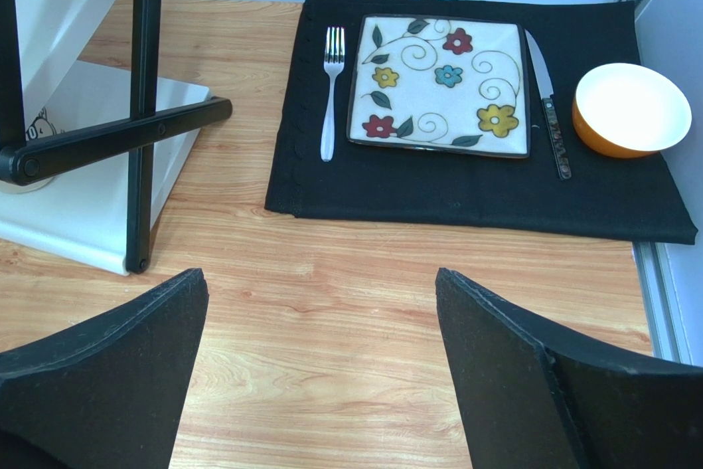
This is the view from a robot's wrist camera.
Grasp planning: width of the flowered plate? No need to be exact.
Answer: 21 cm
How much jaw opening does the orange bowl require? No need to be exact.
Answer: 12 cm
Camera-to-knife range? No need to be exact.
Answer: 55 cm
